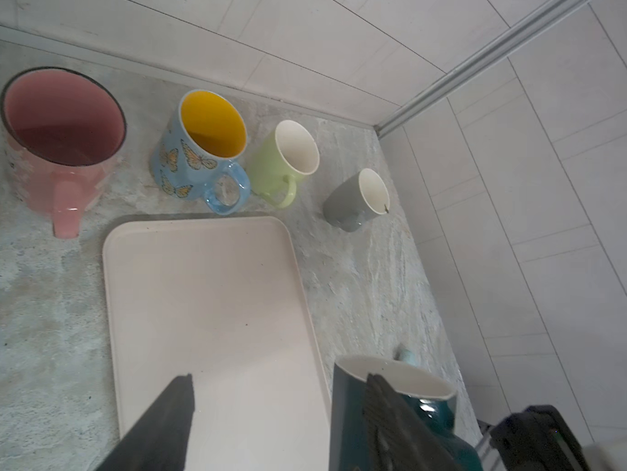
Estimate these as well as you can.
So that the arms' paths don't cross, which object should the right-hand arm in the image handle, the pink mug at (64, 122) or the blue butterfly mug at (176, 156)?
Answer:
the blue butterfly mug
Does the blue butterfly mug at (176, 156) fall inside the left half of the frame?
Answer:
yes
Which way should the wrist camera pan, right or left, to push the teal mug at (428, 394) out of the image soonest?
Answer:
left
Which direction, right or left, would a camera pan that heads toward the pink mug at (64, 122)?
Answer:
left
